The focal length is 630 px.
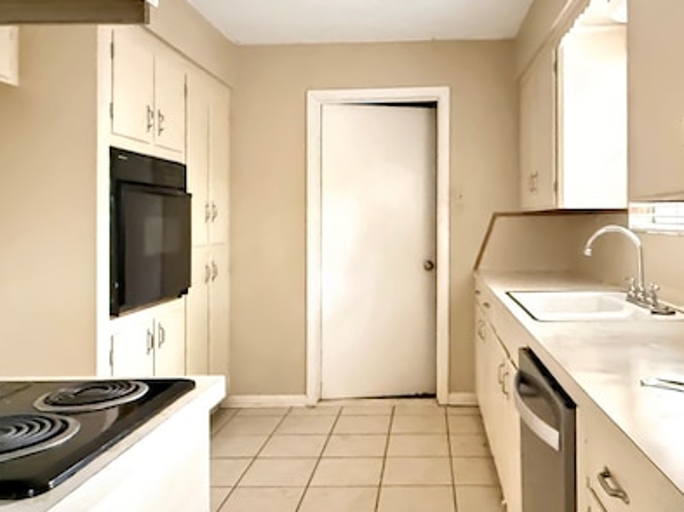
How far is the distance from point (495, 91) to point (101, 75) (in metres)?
2.50

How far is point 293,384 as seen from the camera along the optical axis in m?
4.46

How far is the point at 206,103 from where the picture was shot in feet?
13.1

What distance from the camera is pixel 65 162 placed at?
9.04 ft

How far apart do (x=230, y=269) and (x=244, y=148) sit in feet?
2.73

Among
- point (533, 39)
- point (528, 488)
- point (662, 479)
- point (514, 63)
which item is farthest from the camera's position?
point (514, 63)

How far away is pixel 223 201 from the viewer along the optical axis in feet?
14.2

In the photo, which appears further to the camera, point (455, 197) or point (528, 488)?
point (455, 197)

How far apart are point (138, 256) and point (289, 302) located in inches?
61.4

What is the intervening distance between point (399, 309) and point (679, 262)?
2.46 metres

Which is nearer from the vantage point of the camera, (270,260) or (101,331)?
(101,331)

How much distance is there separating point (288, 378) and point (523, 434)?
9.33 ft

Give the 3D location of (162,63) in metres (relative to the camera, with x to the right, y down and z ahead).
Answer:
(-0.90, -0.98, 3.38)

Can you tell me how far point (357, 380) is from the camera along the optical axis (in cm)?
449

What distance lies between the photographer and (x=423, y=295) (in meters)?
4.45

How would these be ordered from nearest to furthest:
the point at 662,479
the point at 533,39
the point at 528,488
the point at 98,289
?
the point at 662,479
the point at 528,488
the point at 98,289
the point at 533,39

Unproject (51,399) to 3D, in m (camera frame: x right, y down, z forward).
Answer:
(-0.54, 0.27, 1.26)

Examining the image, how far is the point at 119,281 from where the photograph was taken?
2.88 meters

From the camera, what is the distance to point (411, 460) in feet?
10.8

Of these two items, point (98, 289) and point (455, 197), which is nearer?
point (98, 289)

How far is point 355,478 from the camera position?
3096 millimetres

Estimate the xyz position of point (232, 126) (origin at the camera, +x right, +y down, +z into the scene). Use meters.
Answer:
(-0.74, -0.89, 4.46)

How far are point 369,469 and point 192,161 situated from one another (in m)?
1.99
